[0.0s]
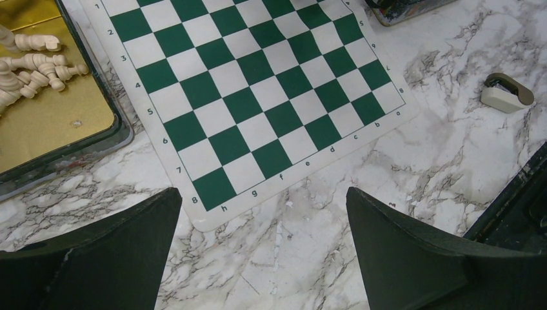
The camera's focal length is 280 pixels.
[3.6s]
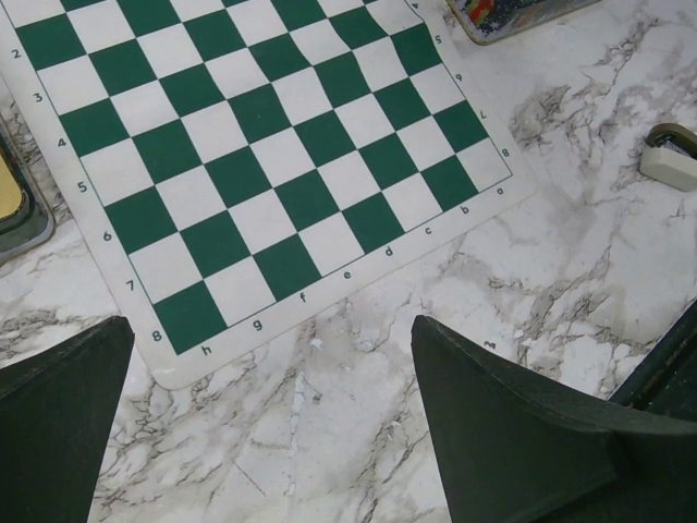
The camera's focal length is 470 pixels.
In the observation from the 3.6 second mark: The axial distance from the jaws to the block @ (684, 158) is 239 millimeters.
